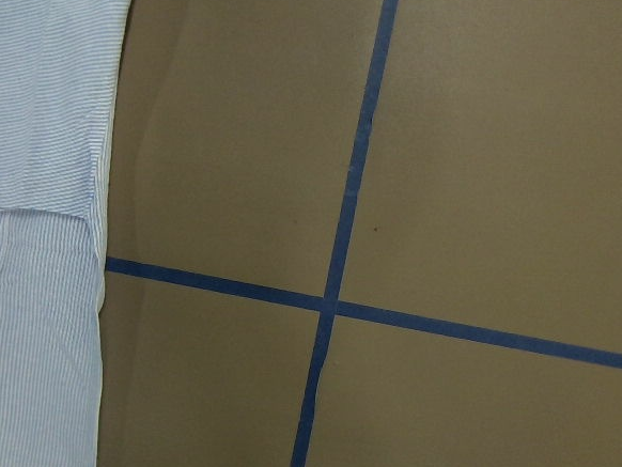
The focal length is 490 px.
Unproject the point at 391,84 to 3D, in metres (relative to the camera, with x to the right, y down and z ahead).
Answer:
(0.054, -0.100, 0.335)

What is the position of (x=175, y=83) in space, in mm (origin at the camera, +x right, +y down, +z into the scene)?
(-92, -102, 336)

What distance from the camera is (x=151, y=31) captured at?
336 millimetres

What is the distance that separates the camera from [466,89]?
1.100 ft

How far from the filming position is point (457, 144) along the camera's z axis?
1.099 ft

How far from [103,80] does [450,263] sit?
10.19 inches

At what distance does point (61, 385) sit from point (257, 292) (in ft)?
0.48

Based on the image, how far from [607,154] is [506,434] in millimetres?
201

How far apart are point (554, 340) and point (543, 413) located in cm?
5.0

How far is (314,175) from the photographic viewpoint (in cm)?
33.5

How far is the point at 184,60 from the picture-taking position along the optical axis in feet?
1.10

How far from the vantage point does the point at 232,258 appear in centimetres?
33.4

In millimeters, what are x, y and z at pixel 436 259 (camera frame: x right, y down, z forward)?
(85, 17, 334)

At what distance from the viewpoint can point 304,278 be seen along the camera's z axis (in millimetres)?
334

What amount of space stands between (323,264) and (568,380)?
0.599ft

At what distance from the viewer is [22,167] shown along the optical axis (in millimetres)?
327

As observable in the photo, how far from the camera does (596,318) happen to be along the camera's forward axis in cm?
33.3

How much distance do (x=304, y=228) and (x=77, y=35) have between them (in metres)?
0.19
